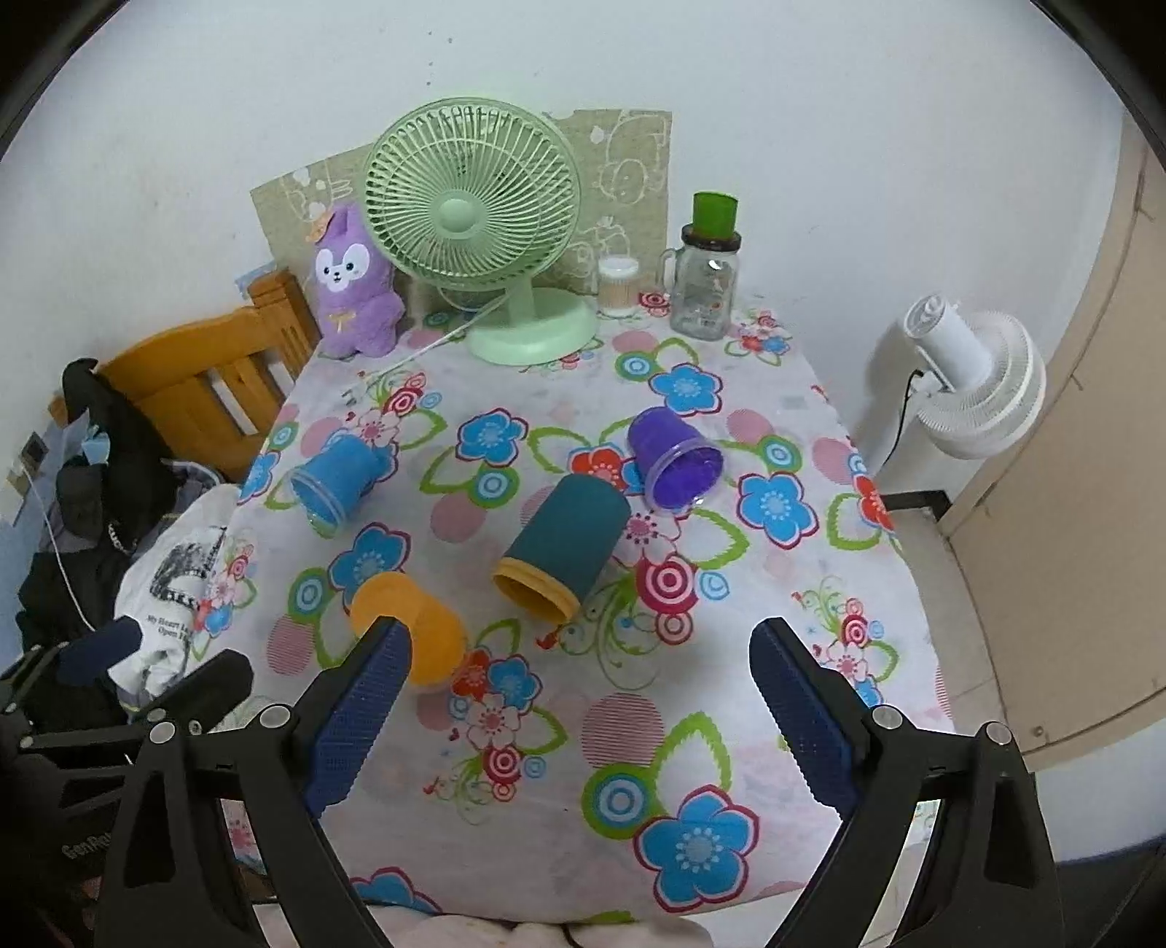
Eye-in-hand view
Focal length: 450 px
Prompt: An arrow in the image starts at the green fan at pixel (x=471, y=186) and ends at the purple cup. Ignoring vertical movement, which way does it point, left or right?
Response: right

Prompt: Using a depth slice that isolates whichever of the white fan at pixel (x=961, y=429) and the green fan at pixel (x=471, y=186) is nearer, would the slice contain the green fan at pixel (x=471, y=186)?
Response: yes

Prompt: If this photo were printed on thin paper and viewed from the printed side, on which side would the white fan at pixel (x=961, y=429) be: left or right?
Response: right

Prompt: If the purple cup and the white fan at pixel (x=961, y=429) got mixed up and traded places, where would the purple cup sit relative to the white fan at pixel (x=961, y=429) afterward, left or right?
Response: right

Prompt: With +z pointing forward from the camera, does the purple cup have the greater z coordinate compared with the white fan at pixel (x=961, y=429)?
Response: no

